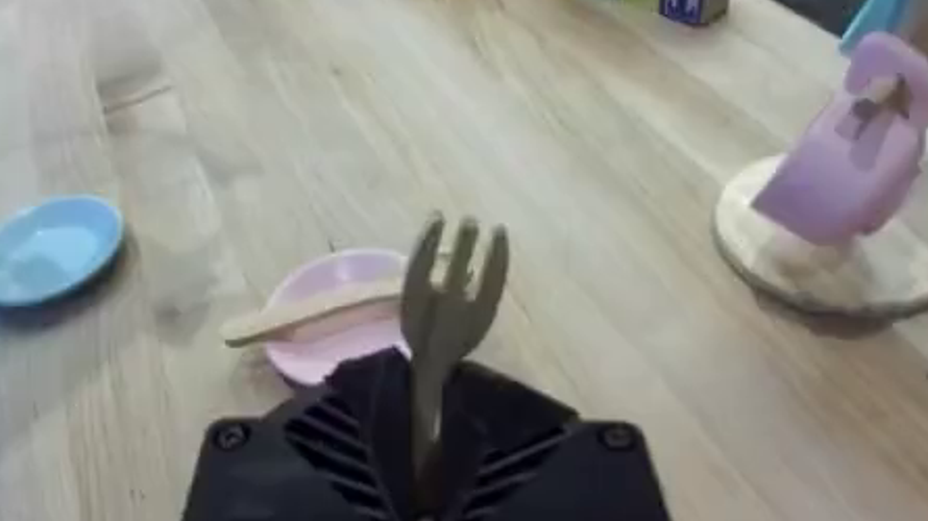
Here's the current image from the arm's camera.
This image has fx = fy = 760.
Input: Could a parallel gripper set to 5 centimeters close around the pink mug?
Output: Yes
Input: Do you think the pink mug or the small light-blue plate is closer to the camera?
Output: The pink mug
